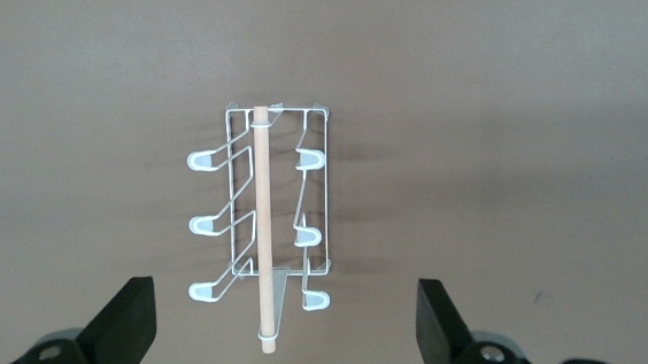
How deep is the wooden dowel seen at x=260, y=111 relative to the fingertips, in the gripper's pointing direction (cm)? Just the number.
25.5

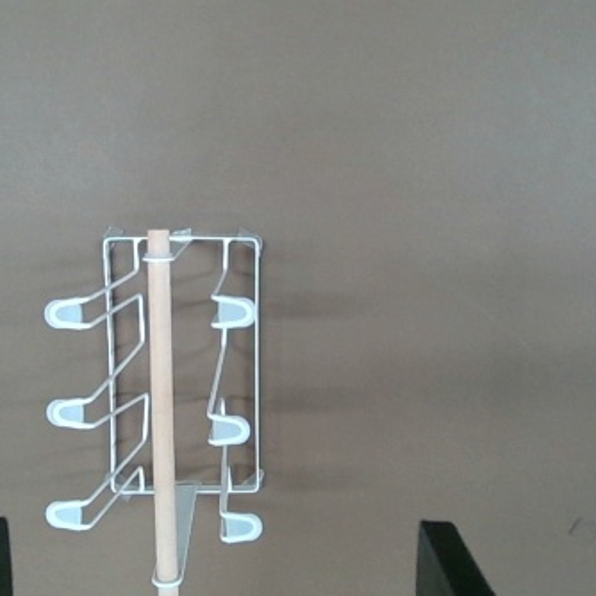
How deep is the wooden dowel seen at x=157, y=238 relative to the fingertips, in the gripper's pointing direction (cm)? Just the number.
26.3

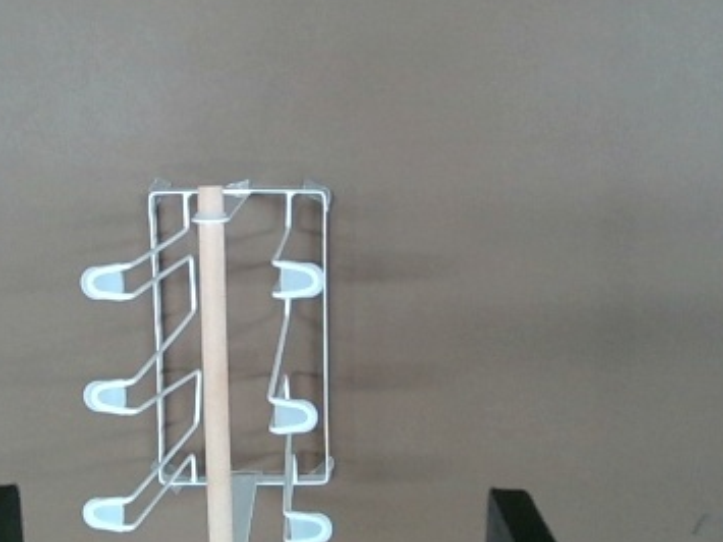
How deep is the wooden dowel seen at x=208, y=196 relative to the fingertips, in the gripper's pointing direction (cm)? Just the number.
25.7

